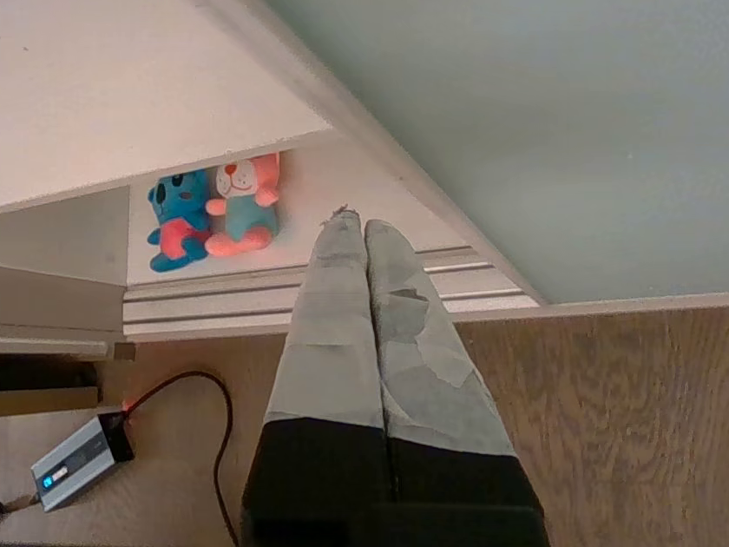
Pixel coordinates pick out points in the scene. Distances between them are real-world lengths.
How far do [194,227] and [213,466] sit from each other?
45.1 centimetres

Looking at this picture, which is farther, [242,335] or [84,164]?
[242,335]

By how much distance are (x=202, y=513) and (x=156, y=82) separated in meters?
0.84

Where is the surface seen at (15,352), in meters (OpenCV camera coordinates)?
(-0.632, 0.143, 0.949)

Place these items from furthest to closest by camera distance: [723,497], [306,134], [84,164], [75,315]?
[75,315] → [723,497] → [84,164] → [306,134]

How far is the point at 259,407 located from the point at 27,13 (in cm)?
71.8

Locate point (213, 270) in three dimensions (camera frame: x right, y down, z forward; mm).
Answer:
(-278, -6, 999)

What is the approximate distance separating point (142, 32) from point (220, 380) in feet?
2.34

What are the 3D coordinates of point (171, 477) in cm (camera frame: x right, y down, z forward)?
(-37.7, 39.8, 105.8)

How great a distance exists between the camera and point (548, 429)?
0.85 meters

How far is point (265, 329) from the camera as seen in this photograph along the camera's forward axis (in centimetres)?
97.6

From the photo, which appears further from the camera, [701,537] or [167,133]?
[701,537]

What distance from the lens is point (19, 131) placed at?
0.53 meters

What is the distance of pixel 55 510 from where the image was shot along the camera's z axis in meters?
1.15

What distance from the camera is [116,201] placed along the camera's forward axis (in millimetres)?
1037

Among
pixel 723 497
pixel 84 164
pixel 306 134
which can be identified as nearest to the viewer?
pixel 306 134

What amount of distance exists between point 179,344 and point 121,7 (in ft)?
2.40

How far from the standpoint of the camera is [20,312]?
0.86 m

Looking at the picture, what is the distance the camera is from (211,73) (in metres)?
0.45

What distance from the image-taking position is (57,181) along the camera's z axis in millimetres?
500

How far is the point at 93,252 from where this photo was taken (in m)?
0.98

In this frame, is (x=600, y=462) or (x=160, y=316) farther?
(x=160, y=316)

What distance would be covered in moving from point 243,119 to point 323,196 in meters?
0.51
